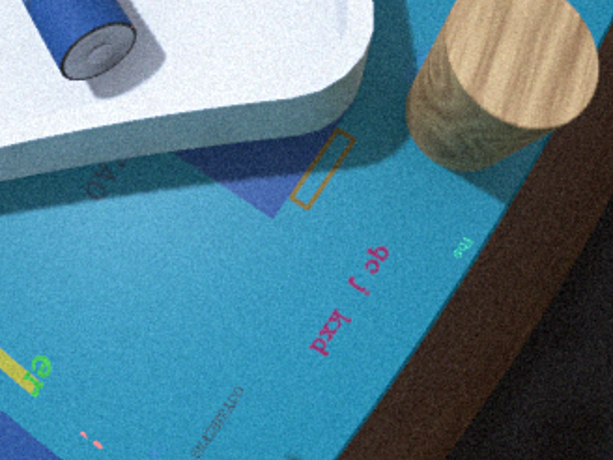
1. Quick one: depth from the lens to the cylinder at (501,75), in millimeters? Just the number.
131
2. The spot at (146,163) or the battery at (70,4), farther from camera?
spot at (146,163)
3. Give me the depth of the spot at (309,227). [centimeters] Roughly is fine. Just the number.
20
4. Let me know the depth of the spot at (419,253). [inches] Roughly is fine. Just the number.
8
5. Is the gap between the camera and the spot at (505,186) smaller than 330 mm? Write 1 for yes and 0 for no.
1
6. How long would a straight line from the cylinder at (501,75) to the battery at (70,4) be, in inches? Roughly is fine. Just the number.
6
